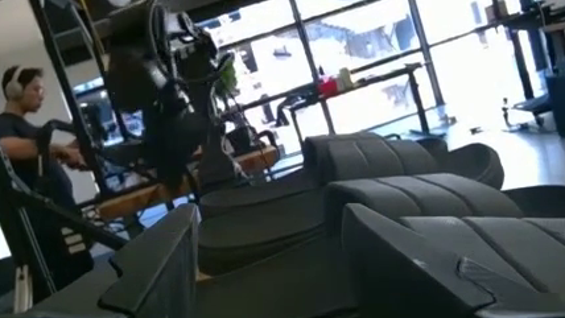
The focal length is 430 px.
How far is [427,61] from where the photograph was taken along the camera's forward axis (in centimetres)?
412.8

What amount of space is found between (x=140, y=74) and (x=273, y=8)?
12.570 ft

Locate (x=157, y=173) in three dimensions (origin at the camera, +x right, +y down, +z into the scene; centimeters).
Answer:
(-17.8, 2.0, 59.5)

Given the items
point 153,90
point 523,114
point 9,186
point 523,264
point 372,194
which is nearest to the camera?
point 523,264

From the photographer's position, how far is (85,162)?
1.994 meters

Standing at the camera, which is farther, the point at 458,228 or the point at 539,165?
the point at 539,165

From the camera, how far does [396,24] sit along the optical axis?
4.150 metres

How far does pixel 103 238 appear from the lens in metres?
0.723

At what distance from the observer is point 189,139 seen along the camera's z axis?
0.578 metres

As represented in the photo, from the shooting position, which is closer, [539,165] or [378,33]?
[539,165]

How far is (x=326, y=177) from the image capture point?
1.143 feet

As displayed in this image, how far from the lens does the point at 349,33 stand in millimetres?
4157

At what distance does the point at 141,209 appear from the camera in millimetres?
1755

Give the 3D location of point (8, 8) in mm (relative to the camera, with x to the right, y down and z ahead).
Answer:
(-2270, -1249, 3293)

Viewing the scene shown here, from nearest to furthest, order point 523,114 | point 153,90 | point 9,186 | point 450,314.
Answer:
point 450,314 → point 153,90 → point 9,186 → point 523,114

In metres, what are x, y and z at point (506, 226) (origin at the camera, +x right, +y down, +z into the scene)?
(0.076, 0.023, 0.155)

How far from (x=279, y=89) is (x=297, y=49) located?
1.372ft

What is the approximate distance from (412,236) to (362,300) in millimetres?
20

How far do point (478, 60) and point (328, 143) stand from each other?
13.736 ft

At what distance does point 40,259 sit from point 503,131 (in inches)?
148.11

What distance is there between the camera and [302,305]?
0.643 ft

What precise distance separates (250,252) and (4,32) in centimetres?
393.4
